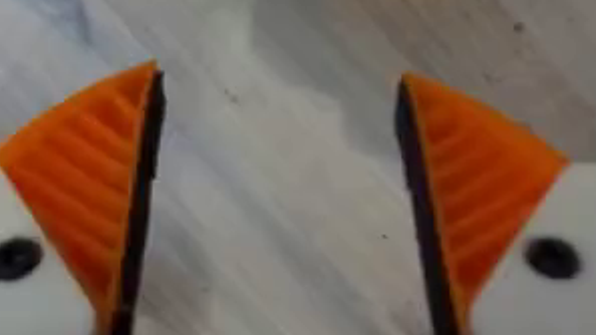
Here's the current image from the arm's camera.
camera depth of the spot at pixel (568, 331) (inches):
5.4
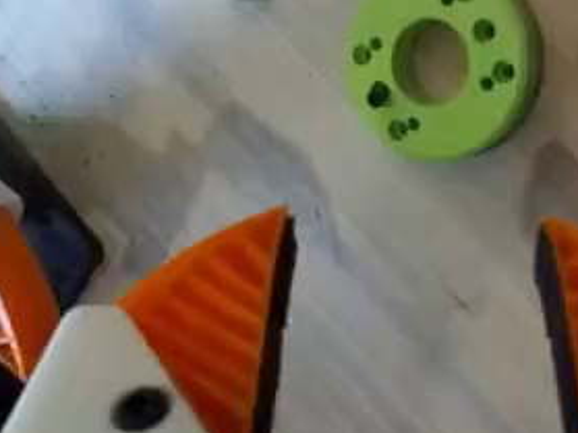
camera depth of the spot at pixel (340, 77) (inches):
14.9
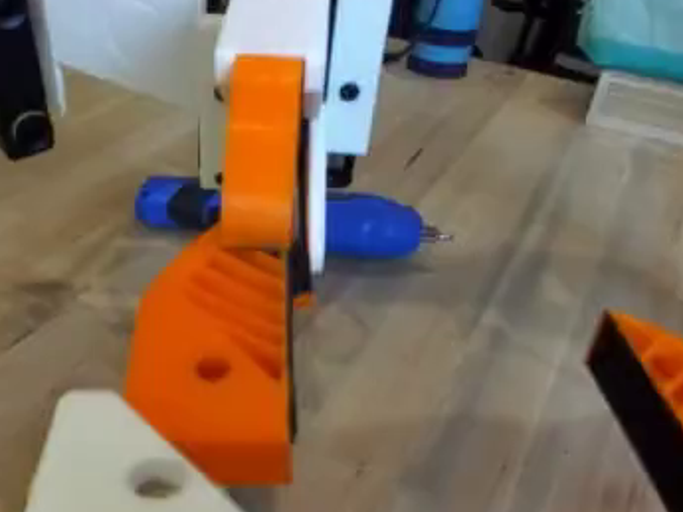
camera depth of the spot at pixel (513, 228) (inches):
23.7
